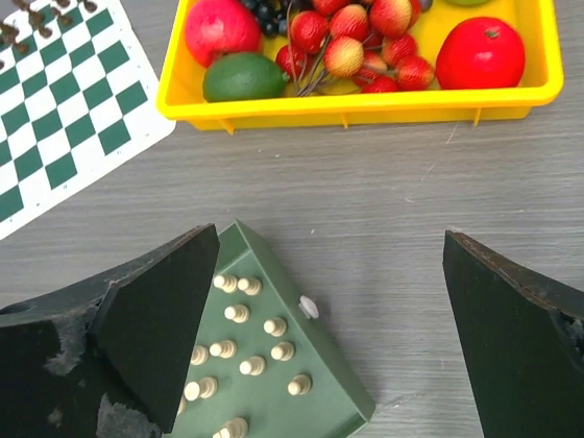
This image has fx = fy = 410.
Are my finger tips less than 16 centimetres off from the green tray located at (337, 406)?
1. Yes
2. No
2
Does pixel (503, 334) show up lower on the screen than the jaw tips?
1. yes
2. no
1
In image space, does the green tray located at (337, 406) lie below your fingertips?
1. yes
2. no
1
